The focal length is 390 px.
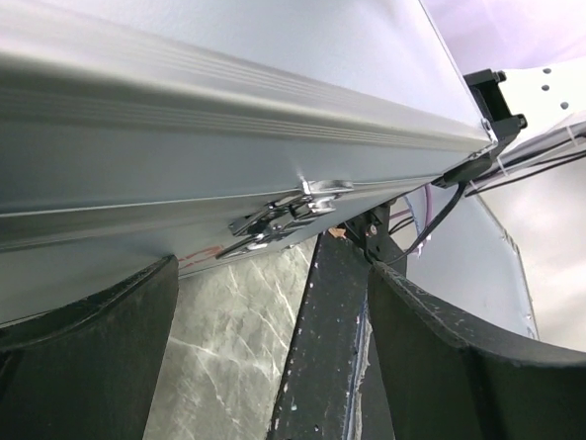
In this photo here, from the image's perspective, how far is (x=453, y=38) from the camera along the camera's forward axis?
589 millimetres

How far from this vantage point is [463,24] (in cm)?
57.2

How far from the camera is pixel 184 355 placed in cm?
20.6

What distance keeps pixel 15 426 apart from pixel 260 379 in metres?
0.185

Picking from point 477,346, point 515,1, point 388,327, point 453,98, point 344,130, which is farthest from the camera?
point 515,1

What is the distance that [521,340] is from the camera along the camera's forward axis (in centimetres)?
7.8

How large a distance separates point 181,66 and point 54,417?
0.068 m

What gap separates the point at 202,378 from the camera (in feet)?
0.682

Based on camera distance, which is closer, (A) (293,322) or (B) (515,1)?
(A) (293,322)

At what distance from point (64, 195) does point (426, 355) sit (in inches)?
3.11

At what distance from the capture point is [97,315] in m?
0.089

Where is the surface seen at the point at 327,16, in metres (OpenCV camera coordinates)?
(0.009, -0.055, 0.104)

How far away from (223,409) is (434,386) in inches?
6.34

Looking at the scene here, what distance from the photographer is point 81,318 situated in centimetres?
8.6

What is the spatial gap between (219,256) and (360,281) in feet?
0.624

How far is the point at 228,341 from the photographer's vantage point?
0.751ft

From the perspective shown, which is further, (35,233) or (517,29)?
(517,29)

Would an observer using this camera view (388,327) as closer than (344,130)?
No

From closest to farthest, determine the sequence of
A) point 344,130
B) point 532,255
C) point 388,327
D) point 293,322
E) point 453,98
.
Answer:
point 344,130, point 388,327, point 453,98, point 293,322, point 532,255

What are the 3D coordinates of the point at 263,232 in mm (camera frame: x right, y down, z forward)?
(-10, 4, 135)

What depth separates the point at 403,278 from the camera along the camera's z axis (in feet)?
0.408

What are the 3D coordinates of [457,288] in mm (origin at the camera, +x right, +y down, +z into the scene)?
(218, 91, 514)

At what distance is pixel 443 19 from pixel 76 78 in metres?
0.649
